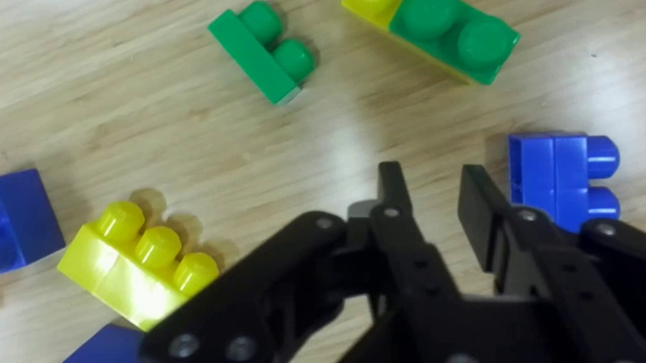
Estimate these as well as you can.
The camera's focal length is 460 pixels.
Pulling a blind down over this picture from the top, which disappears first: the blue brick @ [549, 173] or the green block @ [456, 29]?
The green block
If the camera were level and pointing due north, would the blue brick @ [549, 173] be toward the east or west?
East
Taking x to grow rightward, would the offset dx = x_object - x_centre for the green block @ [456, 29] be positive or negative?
Positive
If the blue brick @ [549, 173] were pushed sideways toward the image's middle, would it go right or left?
Left
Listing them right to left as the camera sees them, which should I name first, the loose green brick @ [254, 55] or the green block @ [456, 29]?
The green block
